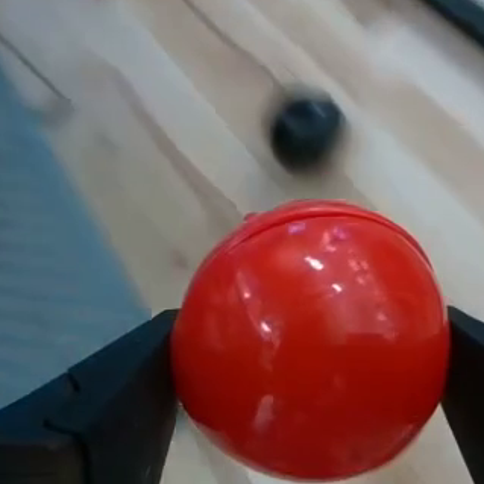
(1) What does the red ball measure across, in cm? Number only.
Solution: 5.1
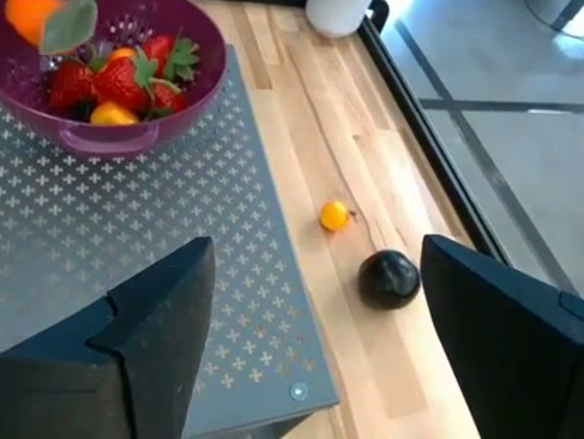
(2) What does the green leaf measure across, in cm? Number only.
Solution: 2.4
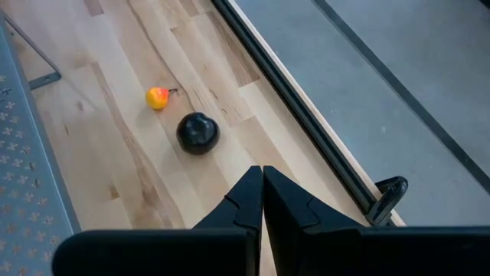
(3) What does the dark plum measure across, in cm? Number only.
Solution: 5.6
